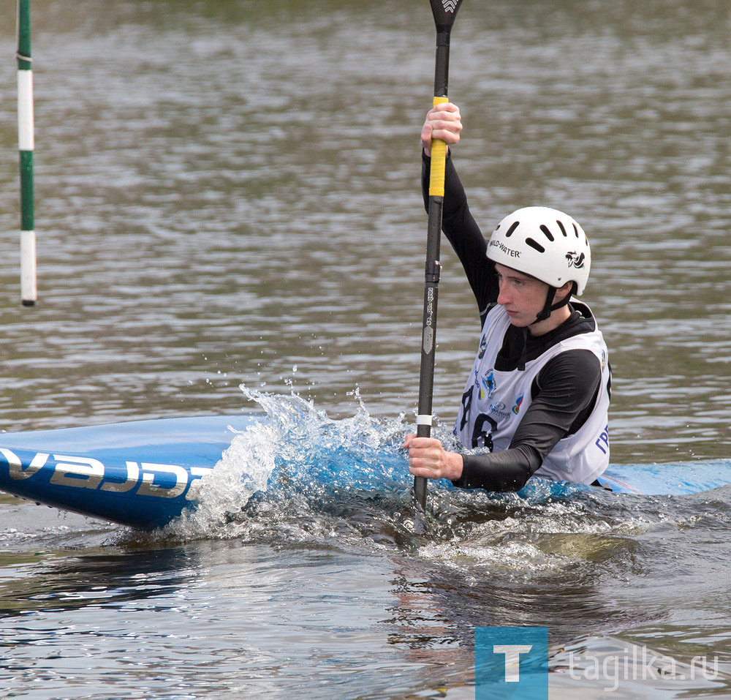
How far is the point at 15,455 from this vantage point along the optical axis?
12.2 metres

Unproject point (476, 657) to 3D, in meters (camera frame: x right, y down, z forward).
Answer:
(0.45, 1.25, 9.41)

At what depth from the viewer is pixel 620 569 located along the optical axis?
11.8 meters

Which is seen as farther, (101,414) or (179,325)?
(179,325)

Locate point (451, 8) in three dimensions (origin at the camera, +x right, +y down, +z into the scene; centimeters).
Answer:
(46, -184, 1241)

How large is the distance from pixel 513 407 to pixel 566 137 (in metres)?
32.4

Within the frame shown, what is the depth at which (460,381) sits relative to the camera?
19.6m

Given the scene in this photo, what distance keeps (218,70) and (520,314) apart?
180 feet

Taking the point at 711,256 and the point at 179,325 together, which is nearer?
the point at 179,325

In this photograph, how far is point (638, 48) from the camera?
69.6 m

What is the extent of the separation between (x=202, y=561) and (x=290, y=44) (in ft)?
211

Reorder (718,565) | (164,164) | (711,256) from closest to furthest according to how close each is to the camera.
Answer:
(718,565) → (711,256) → (164,164)

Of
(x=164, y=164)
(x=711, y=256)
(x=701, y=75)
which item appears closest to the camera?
(x=711, y=256)

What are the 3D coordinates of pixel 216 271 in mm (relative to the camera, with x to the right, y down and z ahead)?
(-1801, -942, 27812)

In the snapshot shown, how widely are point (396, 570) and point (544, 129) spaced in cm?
3497

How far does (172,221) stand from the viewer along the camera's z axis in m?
33.1

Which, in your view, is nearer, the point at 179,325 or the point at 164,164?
the point at 179,325

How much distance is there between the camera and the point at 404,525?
12.5 metres

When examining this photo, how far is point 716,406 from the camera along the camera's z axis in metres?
18.5

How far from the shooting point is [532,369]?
12.1 metres

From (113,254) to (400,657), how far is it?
2048 centimetres

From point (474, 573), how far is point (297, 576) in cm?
90

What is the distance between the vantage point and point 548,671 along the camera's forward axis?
9.10 metres
